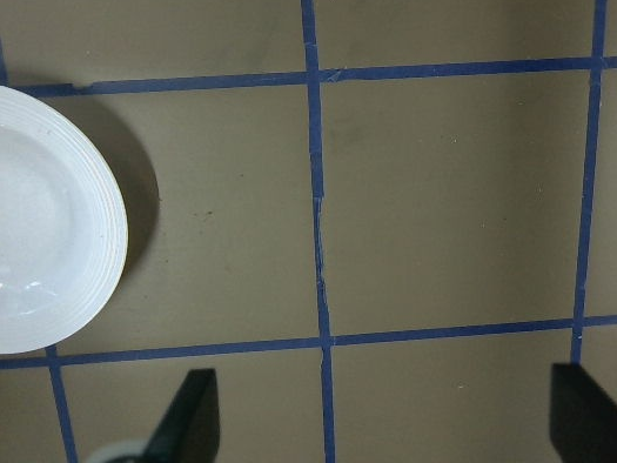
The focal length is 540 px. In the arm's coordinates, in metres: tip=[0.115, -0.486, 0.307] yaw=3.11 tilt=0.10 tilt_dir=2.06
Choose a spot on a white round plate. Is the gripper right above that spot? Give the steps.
White round plate: pixel (44, 213)
Going straight down, the gripper lands at: (336, 183)
Error right in the picture ≈ -0.244 m
Error up in the picture ≈ -0.018 m
Picture right, in the arm's axes = (cos(yaw), sin(yaw)) = (cos(3.11), sin(3.11)) = (-1.000, 0.032)
Picture up, in the arm's axes = (-sin(yaw), cos(yaw)) = (-0.032, -1.000)
Move = error right × picture right + error up × picture up = -0.244 × (-1.000, 0.032) + (-0.018) × (-0.032, -1.000) = (0.245, 0.010) m
New position = tip + move = (0.115, -0.486) + (0.245, 0.010) = (0.360, -0.476) m
Distance to move = √(0.245² + 0.010²) = 0.245 m
Lined up (within 0.02 m)? 0.245 ≥ 0.02, so no
